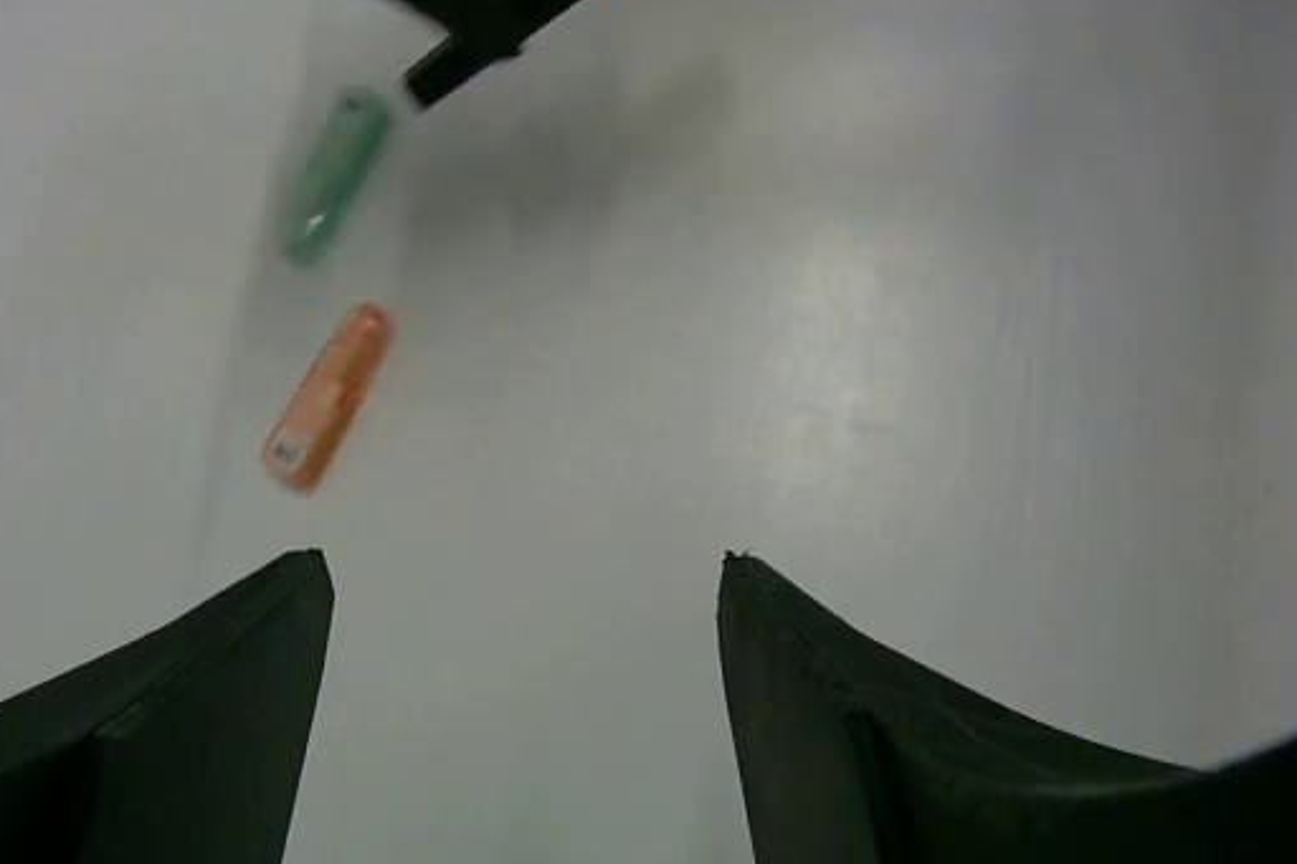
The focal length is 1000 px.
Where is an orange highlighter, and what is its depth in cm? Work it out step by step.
Pixel: (305, 439)
Edges: (282, 479), (380, 307)
Size in pixels = √((380 − 282)² + (479 − 307)²) = 198 px
Physical size ≈ 8.5 cm
Depth = focal length × physical size ÷ size in pixels = 1000 × 8.5 ÷ 198 = 42.9 cm
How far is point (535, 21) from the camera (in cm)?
33.1
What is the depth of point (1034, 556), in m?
0.336
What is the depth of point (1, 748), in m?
0.078
